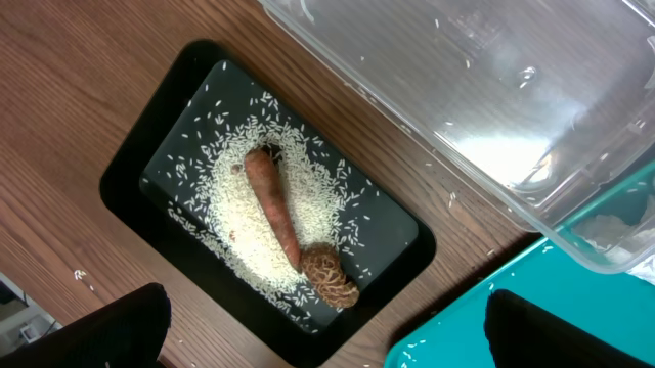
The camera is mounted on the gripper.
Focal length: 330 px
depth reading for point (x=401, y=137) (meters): 0.296
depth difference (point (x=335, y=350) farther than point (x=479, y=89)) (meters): 0.046
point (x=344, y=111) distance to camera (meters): 0.299
